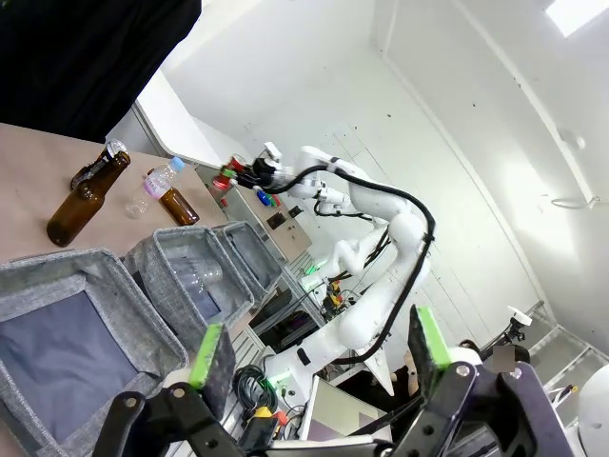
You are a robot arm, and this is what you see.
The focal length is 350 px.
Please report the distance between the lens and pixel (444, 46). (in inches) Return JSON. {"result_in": 83.5}
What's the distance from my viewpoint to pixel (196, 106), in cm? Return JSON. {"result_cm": 243.5}
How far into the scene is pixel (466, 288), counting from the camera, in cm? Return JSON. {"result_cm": 327.9}
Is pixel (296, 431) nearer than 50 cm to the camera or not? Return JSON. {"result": false}
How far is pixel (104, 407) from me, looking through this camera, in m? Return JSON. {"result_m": 0.355}
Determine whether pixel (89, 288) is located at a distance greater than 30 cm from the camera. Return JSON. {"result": true}
